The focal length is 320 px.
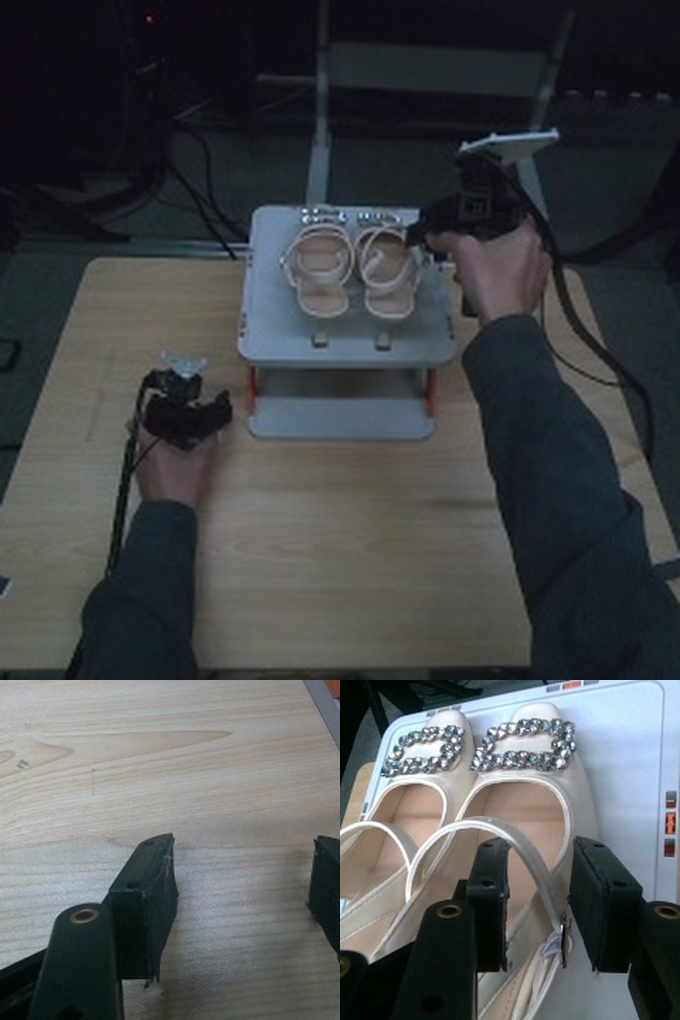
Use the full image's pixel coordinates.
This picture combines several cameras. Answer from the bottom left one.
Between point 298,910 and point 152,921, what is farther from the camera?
point 298,910

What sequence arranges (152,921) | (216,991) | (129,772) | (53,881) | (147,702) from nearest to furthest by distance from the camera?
(152,921) → (216,991) → (53,881) → (129,772) → (147,702)

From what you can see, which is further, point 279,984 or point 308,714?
point 308,714

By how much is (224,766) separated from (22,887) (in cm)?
9.2

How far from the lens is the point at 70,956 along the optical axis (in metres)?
0.059

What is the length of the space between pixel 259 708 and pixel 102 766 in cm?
8.2

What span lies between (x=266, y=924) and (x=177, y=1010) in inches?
1.49

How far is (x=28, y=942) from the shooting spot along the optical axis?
109mm

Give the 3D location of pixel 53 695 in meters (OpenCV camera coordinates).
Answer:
(-0.060, -0.080, 0.173)

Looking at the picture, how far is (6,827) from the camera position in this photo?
133mm

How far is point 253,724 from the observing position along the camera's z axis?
0.149m

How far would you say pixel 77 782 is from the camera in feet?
0.463

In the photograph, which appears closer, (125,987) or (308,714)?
(125,987)

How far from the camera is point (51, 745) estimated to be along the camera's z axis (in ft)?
0.505

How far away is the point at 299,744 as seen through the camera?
139 mm

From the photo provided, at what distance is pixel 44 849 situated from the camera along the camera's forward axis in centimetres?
12.6

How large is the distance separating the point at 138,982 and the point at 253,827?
0.224 feet

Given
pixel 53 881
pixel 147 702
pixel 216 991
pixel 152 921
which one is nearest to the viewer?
pixel 152 921

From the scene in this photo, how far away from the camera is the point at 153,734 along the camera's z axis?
0.497 feet

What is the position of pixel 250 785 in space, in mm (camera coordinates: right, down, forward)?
(34, -27, 131)

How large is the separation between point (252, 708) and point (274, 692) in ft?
0.058

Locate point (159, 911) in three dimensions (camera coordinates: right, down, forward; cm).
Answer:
(-0.2, 1.5, 7.8)

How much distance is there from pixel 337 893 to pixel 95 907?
0.192ft
